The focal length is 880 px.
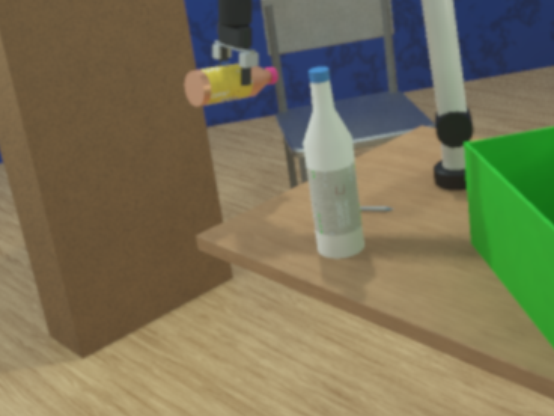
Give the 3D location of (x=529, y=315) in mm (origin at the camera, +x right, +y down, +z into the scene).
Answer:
(335, 143, 1171)

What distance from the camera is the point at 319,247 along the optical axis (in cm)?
141.9

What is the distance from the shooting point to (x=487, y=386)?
2.175m

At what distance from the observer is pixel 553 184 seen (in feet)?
4.456

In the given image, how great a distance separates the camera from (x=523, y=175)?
4.414 feet

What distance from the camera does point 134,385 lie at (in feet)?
7.872

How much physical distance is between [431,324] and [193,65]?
1.571 m

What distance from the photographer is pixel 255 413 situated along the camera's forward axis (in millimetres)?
2211

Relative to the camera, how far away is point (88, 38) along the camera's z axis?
2.330 metres

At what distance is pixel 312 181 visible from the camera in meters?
1.366

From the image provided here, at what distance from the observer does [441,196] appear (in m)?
1.559

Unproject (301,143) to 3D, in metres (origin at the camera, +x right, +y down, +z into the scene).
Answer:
(0.074, -0.190, 2.594)

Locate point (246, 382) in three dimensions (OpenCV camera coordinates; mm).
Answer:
(-81, 456, 2338)
